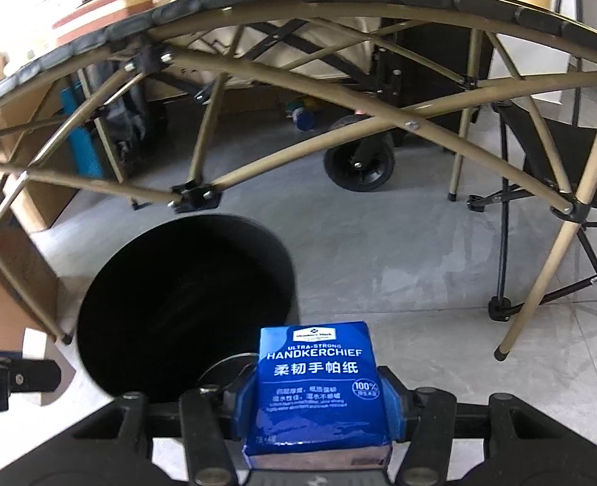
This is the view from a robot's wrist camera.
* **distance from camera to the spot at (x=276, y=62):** 0.700 meters.
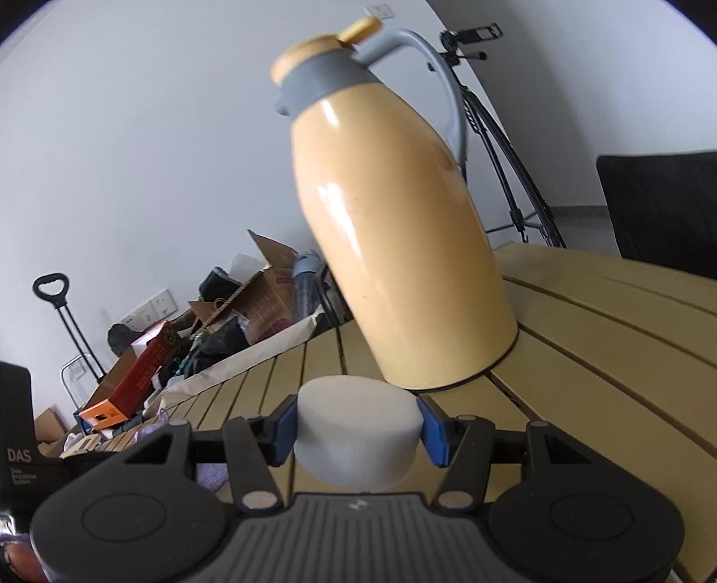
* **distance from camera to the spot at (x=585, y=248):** 1.471 meters.
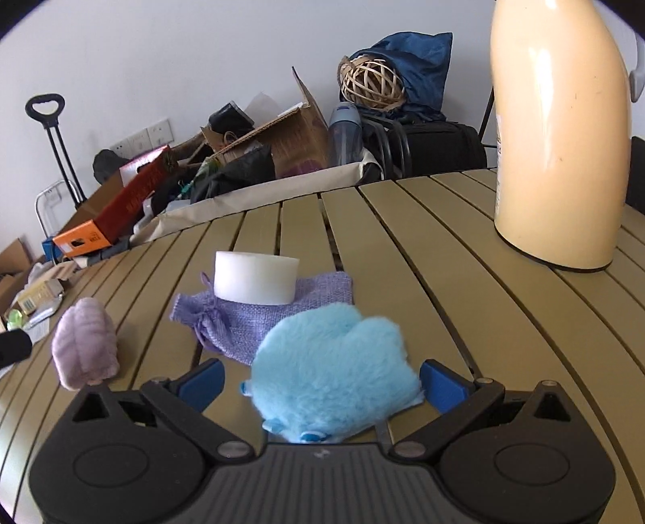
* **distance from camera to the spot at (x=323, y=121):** 0.605 meters.
